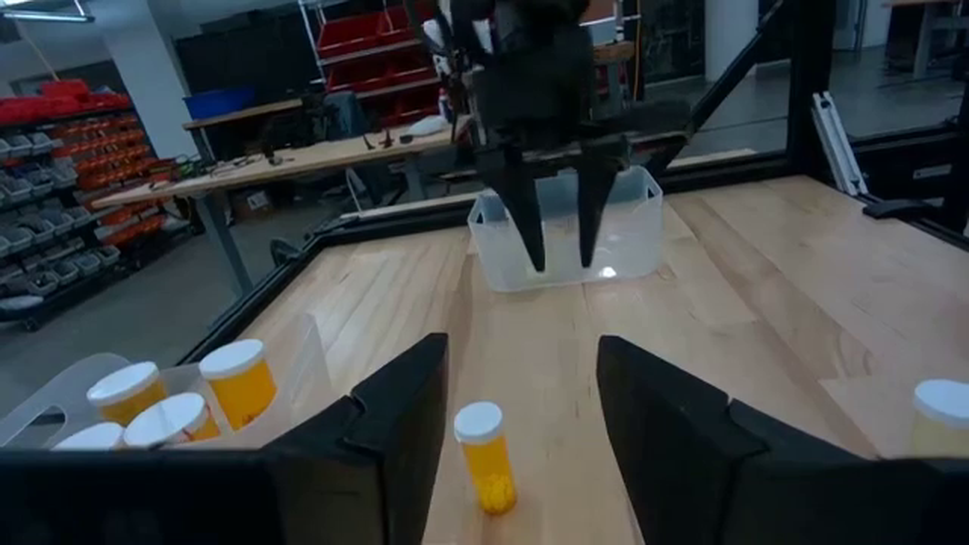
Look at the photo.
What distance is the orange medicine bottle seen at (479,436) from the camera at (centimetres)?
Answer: 25.5 cm
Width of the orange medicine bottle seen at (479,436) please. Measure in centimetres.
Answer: 2.1 cm
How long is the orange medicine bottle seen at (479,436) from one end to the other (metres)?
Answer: 0.067 m
